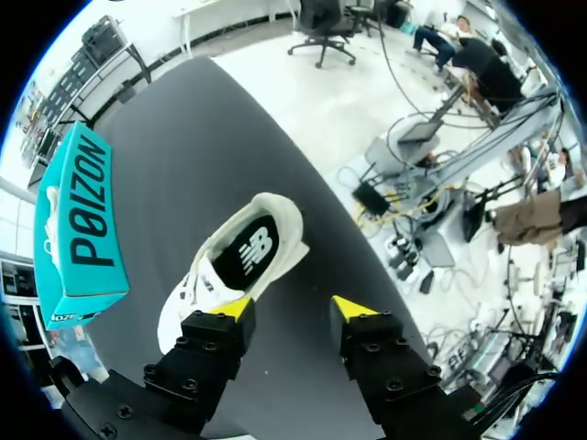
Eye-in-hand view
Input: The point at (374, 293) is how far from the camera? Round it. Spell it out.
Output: twenty-six centimetres
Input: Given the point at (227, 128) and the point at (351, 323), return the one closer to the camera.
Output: the point at (351, 323)
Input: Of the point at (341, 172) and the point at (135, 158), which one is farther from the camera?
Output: the point at (341, 172)
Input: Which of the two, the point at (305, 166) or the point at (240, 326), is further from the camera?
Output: the point at (305, 166)
